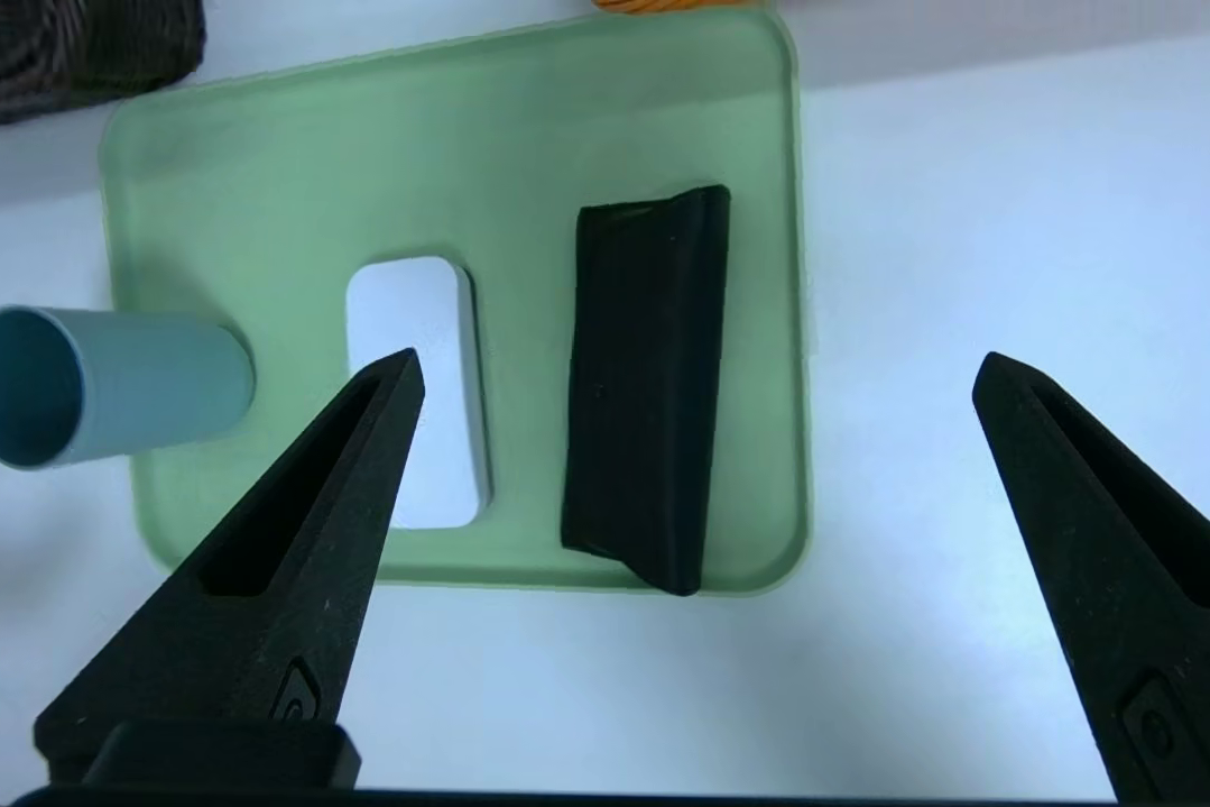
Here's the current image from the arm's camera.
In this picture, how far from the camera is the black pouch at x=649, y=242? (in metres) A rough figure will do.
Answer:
0.31 m
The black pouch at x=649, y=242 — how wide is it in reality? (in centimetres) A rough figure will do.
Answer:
6 cm
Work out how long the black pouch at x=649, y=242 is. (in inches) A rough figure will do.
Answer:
6 in
